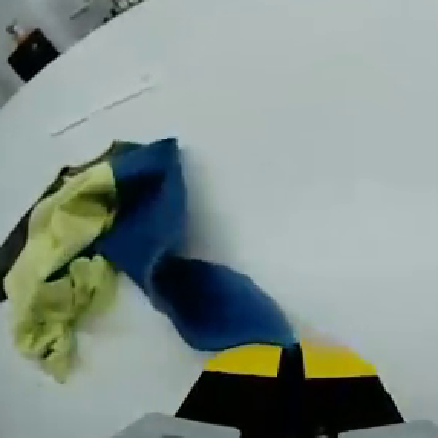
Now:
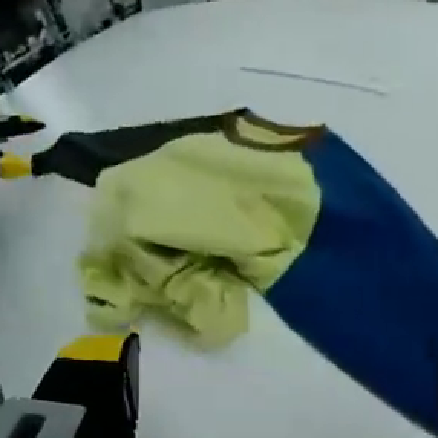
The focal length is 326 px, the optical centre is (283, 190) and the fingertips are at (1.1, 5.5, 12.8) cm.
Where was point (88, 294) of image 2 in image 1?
[37, 355]
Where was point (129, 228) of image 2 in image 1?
[33, 282]
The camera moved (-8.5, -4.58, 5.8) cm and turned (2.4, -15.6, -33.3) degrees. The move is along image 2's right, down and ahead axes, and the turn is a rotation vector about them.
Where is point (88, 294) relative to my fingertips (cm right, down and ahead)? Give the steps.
Same point in image 1: (37, 355)
Lens distortion: too large to triangulate
Depth by eye: about 25.1 cm
Right of the camera: about -18.1 cm
Down from the camera: about 9.7 cm
From the fingertips = (right, down, depth) - fingertips = (-18.1, 9.7, 25.1) - (1.1, 5.5, 12.8) = (-19.2, 4.2, 12.3) cm
Would the fingertips close on that exact spot? no
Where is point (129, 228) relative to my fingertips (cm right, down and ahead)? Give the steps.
Same point in image 1: (33, 282)
Lens distortion: too large to triangulate
Depth by eye: about 23.6 cm
Right of the camera: about -12.2 cm
Down from the camera: about 3.0 cm
From the fingertips = (right, down, depth) - fingertips = (-12.2, 3.0, 23.6) - (1.1, 5.5, 12.8) = (-13.3, -2.5, 10.8) cm
Would the fingertips close on that exact spot? no
